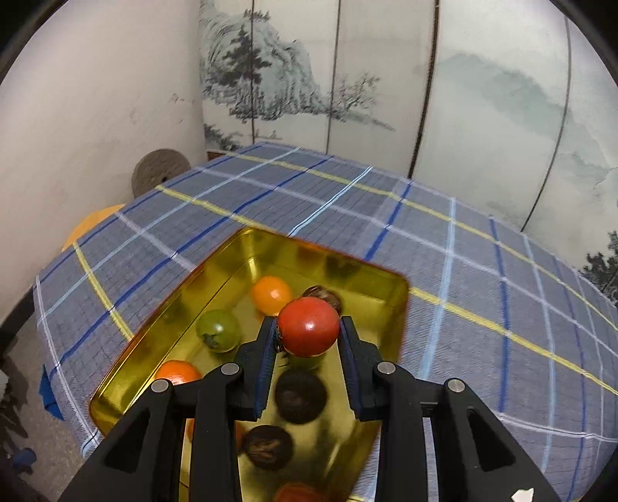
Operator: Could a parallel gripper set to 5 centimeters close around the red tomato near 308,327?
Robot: Yes.
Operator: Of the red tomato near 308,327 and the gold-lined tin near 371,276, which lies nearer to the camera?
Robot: The red tomato.
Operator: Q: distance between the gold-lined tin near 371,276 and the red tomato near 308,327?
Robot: 13.5 centimeters.
